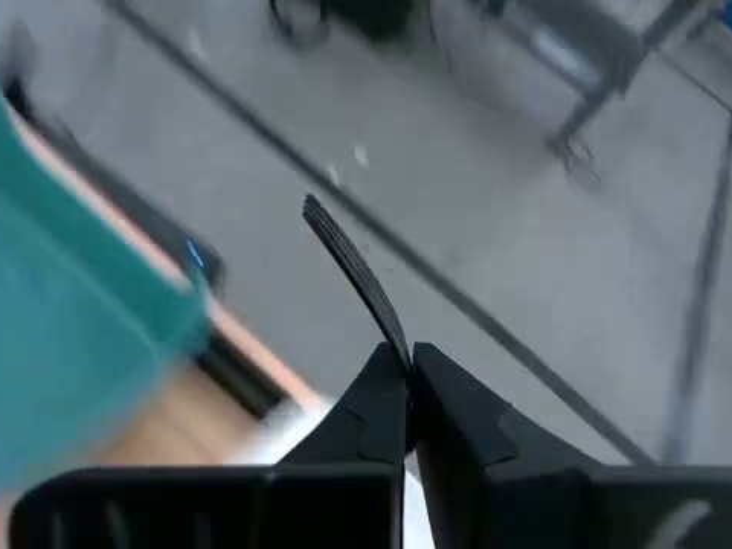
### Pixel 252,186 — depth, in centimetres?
153.5

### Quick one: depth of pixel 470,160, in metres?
2.096

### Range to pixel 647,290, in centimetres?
211.9

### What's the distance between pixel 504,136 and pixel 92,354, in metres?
2.287

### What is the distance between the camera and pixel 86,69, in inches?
60.2

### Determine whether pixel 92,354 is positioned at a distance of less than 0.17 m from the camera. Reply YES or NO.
NO.

